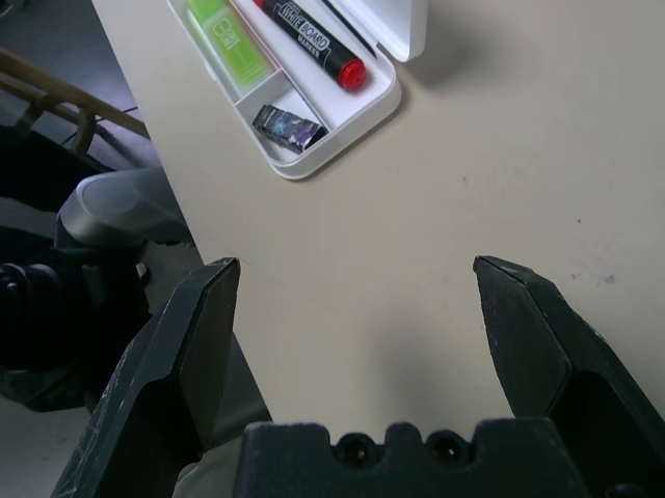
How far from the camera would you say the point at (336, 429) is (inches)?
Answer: It's roughly 7.4 in from the lens.
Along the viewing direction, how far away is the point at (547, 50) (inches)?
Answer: 8.1 in.
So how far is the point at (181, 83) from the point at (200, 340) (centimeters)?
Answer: Best guess: 26.0 cm.
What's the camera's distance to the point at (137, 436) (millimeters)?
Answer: It's 70 mm away.
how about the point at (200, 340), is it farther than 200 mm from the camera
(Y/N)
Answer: N.
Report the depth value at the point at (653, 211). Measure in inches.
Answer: About 6.7 in.
